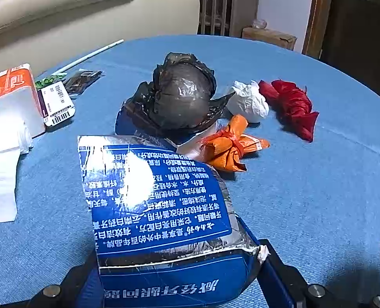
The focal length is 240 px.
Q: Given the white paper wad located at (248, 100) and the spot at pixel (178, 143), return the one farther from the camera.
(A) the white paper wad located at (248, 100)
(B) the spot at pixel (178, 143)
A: A
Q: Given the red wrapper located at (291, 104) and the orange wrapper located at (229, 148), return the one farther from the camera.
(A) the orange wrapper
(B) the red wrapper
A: B
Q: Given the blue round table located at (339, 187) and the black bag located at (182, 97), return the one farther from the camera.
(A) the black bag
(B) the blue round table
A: B
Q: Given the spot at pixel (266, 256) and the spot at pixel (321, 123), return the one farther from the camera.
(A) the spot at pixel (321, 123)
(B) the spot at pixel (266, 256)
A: A
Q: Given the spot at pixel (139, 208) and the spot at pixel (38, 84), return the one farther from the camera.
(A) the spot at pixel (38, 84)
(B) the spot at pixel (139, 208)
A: A
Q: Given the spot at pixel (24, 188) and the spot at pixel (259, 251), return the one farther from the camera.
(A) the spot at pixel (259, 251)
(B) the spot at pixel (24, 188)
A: B
